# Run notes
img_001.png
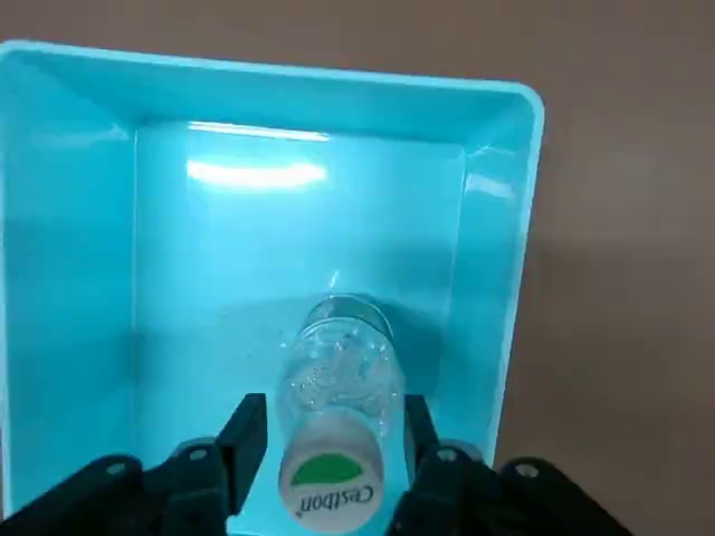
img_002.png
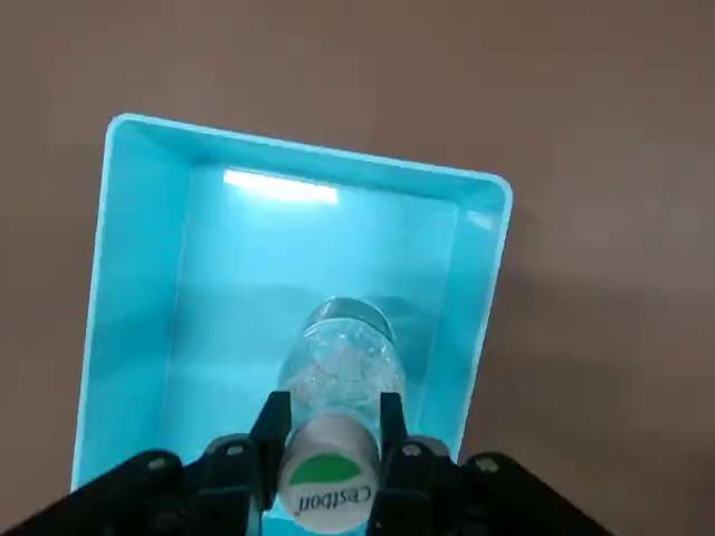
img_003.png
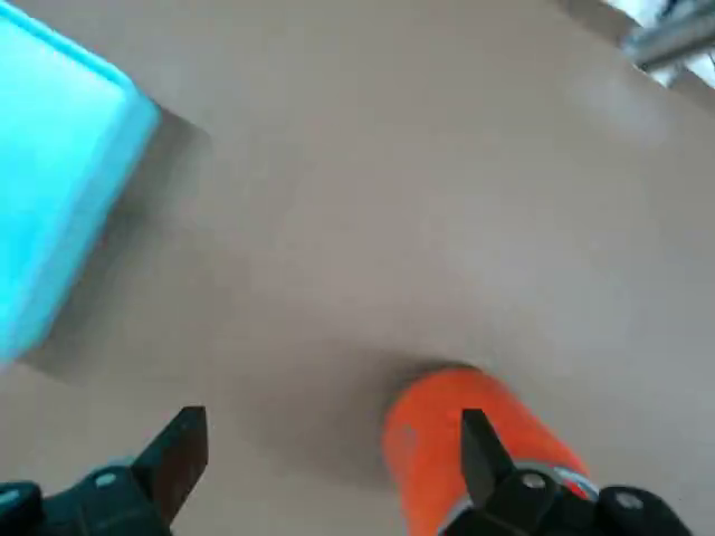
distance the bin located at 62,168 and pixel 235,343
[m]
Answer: 0.269 m
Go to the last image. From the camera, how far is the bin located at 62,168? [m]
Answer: 0.467 m
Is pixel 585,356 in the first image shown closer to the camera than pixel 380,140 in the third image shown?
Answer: Yes
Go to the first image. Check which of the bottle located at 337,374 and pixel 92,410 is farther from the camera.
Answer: Pixel 92,410
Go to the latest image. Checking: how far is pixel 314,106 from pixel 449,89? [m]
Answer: 0.156 m
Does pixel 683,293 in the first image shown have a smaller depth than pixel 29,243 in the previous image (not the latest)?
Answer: Yes
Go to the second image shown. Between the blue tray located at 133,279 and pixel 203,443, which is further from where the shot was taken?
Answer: Pixel 203,443
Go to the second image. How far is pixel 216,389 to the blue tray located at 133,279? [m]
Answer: 0.126 m
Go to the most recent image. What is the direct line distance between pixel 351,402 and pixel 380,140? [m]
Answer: 0.321 m
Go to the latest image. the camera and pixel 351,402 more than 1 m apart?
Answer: No
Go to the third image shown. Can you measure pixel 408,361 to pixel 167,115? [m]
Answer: 0.399 m
